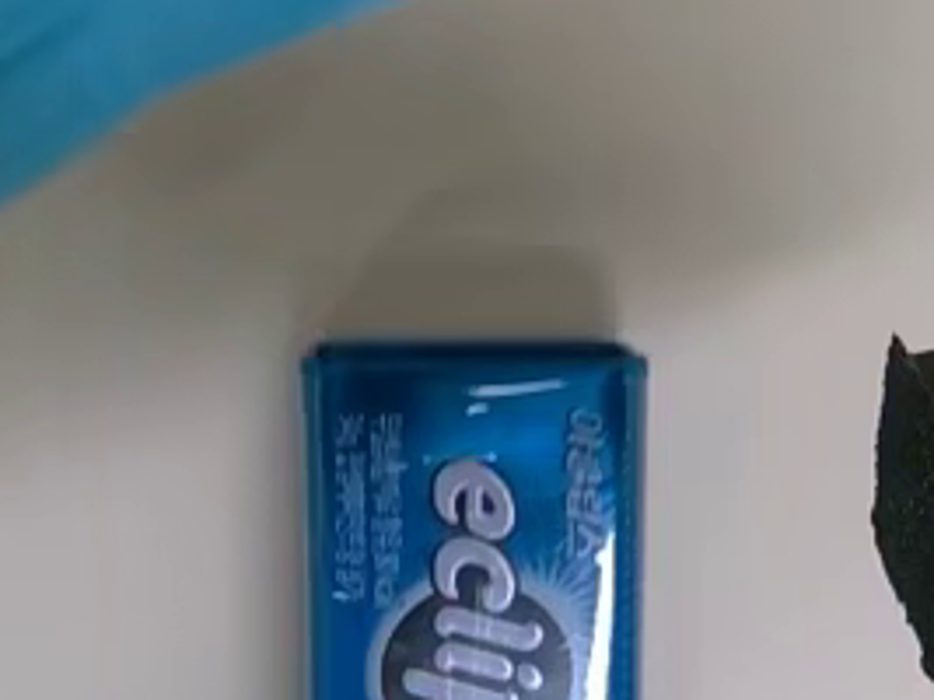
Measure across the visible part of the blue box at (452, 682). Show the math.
Actual size ≈ 3.8 cm
Edges: (313, 682), (634, 682)
Size in the image = 634 - 313 = 321 px
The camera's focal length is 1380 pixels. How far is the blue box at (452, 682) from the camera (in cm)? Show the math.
Depth = focal length × actual size / size in the image = 1380 × 3.8 / 321 = 16.3 cm
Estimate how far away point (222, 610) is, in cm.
17.9
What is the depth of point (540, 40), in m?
0.174
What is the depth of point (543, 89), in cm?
17.5
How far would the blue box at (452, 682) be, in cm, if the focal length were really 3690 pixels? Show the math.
Depth = focal length × actual size / size in the image = 3690 × 3.8 / 321 = 43.7 cm
